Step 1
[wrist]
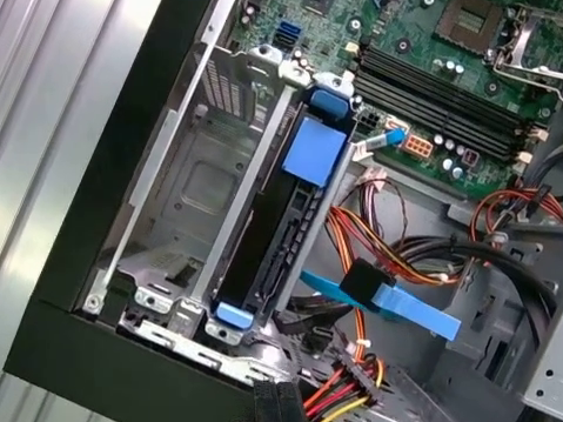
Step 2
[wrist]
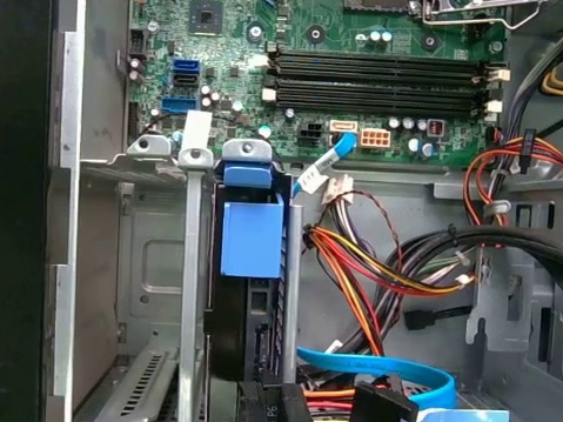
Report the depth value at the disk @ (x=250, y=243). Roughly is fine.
It's about 16 cm away.
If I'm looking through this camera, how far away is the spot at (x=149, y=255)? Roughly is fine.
It's roughly 31 cm from the lens.
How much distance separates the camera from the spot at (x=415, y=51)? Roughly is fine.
Somewhere near 31 cm.
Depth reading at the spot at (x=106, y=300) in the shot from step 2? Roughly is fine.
Close to 28 cm.
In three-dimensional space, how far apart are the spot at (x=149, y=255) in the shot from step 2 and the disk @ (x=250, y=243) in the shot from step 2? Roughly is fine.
Somewhere around 17 cm.
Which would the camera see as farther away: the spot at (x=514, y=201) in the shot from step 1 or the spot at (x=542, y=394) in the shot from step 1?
The spot at (x=514, y=201) in the shot from step 1 is more distant.
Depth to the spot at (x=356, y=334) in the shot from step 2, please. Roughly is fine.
The camera is 27 cm from the spot at (x=356, y=334) in the shot from step 2.
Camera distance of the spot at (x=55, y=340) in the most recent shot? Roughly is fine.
It's about 15 cm away.
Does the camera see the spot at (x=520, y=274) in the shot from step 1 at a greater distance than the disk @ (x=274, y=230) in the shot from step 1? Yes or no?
yes
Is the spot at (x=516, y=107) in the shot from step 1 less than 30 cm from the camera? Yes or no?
no
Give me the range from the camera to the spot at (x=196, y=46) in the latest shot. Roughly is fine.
Looks like 30 cm.
